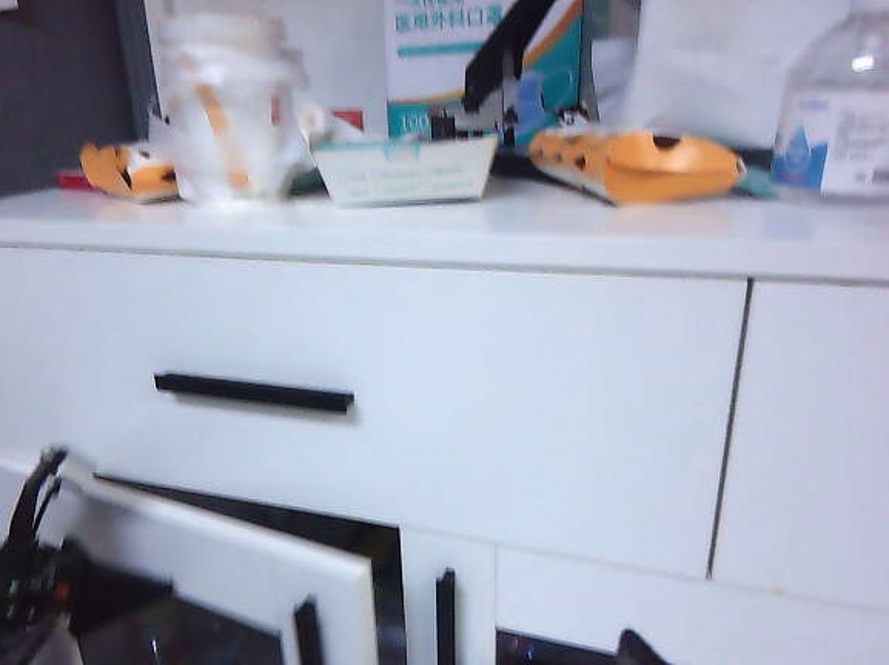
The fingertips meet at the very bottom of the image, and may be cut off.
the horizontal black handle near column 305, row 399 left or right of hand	left
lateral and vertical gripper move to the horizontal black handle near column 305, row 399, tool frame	left: 6.3 centimeters; down: 17.7 centimeters
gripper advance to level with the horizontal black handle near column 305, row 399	31.7 centimeters
